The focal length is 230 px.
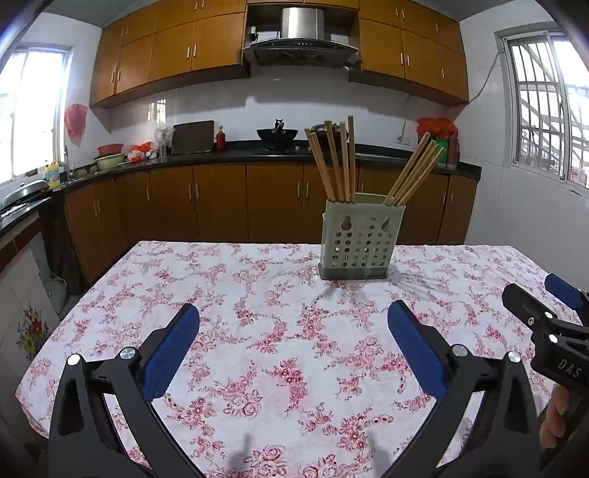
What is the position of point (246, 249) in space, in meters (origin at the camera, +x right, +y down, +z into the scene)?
(-0.105, 0.024, 0.495)

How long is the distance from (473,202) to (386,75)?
52.30 inches

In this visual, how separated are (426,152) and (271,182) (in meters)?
1.292

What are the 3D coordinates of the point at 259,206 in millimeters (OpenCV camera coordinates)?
(-238, -225, 1548)

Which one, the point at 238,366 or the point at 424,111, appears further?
the point at 424,111

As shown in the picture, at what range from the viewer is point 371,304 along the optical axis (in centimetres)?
33.9

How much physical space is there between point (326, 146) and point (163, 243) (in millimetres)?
1443

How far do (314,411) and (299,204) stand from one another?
1.436m

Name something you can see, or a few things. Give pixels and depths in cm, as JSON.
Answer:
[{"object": "pale perforated utensil holder", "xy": [360, 240], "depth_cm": 37.1}]

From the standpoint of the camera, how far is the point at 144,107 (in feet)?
5.464

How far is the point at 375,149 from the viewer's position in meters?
1.926

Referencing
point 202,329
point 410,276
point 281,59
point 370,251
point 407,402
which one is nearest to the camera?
point 407,402

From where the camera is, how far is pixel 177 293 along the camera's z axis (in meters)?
0.340

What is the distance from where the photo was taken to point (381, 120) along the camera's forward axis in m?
1.818

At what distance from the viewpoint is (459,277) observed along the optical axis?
15.81 inches

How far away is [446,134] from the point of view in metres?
1.607

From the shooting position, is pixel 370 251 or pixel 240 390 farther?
pixel 370 251

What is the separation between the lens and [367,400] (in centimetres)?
18.8
